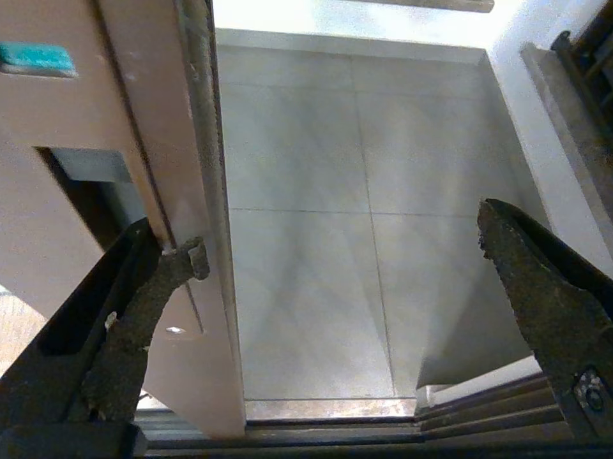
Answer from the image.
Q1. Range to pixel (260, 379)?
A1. Somewhere near 114.0 cm.

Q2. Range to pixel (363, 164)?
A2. Somewhere near 149.2 cm.

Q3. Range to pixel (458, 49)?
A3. Somewhere near 179.9 cm.

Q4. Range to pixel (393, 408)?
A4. Somewhere near 114.6 cm.

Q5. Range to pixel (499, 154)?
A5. Somewhere near 157.5 cm.

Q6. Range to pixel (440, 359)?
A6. Somewhere near 121.8 cm.

